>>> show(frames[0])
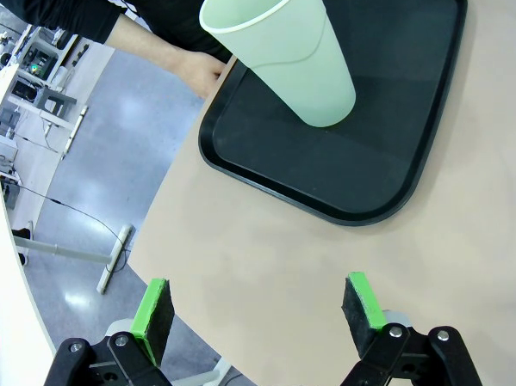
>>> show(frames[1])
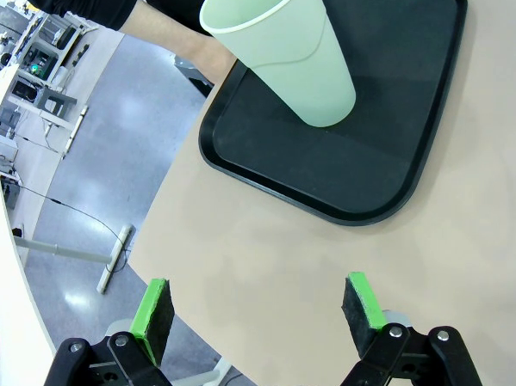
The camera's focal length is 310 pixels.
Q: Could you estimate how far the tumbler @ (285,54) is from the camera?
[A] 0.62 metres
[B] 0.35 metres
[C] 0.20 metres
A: C
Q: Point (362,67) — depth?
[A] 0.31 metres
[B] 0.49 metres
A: A
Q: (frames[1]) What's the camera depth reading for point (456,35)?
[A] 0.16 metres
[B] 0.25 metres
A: B
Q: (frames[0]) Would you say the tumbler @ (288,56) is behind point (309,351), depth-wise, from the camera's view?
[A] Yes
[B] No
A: B
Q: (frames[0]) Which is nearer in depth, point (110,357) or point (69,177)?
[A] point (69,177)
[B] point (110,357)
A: B
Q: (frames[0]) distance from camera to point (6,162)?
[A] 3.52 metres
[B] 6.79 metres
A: A
